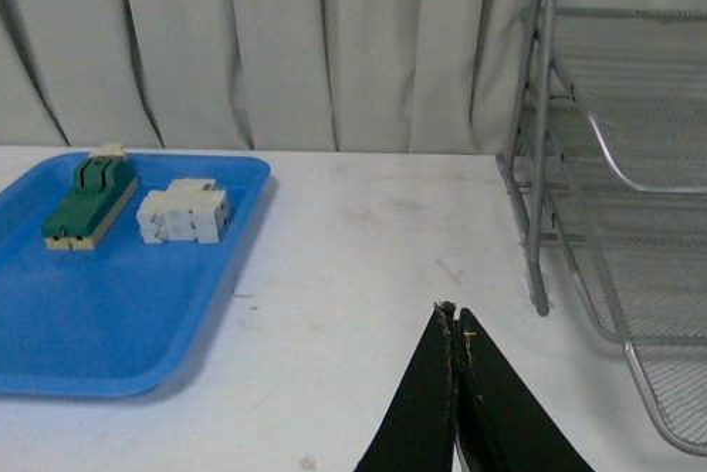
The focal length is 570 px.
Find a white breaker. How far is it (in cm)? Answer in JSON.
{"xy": [182, 213], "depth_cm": 54.3}
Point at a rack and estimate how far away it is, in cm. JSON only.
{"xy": [547, 135], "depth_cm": 48.1}
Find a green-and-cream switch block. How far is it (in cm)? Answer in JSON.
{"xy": [88, 205], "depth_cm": 55.7}
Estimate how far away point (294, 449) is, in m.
0.366
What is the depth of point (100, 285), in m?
0.500
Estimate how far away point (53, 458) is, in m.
0.355
